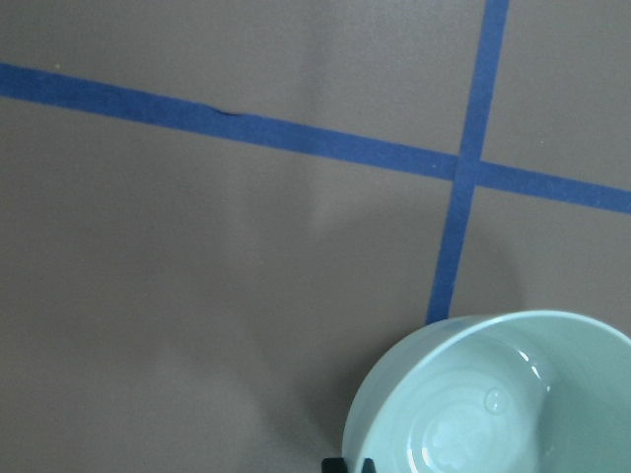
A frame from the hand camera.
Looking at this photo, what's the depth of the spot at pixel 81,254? Roughly 5.9 in.
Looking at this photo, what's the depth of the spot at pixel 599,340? Roughly 6.2 in.
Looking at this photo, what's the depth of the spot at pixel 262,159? Roughly 6.3 in.
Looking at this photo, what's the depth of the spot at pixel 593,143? Roughly 7.4 in.
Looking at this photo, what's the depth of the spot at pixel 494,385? Roughly 7.3 in.
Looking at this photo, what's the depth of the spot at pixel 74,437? Roughly 6.3 in.
